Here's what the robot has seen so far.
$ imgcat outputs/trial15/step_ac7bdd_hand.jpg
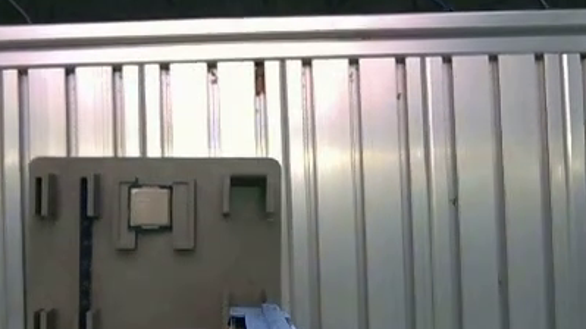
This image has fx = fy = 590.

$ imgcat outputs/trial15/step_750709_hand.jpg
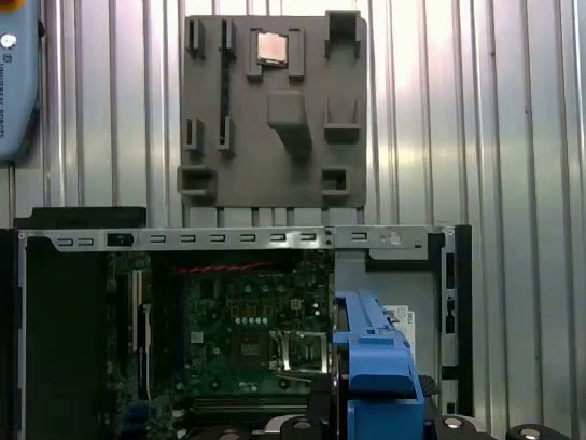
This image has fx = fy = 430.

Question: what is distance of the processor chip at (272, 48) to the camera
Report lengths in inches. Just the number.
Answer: 18.7

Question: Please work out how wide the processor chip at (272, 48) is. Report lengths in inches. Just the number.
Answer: 1.3

